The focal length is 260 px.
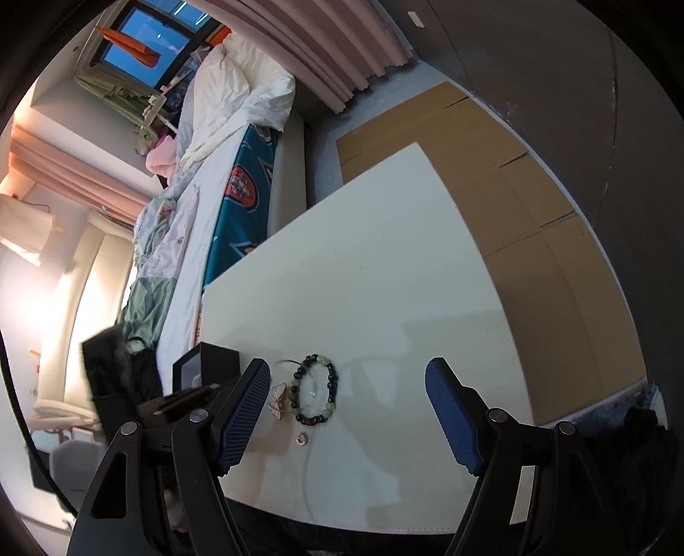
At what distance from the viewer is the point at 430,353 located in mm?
184

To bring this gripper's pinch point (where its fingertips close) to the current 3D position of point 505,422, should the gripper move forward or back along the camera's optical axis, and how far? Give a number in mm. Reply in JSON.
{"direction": "back", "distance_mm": 63}

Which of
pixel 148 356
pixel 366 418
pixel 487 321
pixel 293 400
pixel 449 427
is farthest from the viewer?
pixel 148 356

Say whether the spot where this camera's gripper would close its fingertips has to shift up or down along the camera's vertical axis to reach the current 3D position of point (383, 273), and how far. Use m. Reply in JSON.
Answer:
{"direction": "up", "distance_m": 0.056}

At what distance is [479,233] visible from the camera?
63.7cm

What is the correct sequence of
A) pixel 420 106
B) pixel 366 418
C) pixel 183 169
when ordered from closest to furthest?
pixel 366 418
pixel 420 106
pixel 183 169

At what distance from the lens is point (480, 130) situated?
725 millimetres

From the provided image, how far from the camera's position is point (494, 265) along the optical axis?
58.6 cm

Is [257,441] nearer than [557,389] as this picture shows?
Yes

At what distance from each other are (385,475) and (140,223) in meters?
1.582

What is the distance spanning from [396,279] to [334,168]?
3.560ft

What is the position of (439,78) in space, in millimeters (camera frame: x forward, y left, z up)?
(945, -484, 1112)

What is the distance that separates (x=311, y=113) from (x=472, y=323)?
1706 mm

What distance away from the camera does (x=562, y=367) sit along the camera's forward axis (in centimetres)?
41.3

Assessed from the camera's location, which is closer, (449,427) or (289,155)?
(449,427)

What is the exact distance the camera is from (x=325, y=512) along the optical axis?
179 mm

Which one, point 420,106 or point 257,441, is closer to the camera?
point 257,441

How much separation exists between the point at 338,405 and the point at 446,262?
15.2 centimetres

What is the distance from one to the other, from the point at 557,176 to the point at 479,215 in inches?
11.44

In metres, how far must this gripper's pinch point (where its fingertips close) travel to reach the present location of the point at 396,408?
0.085

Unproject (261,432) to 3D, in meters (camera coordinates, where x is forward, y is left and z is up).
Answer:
(0.260, 0.095, -0.157)

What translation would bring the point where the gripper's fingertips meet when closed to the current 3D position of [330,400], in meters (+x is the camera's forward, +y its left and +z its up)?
(0.093, 0.015, -0.058)

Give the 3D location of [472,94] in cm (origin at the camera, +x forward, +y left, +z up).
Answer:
(78.1, -54.3, 85.4)

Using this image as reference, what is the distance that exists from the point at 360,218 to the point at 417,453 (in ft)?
0.758

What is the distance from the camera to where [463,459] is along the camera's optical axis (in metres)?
0.066

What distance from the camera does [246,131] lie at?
2.694 feet

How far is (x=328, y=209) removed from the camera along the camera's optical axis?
314 mm
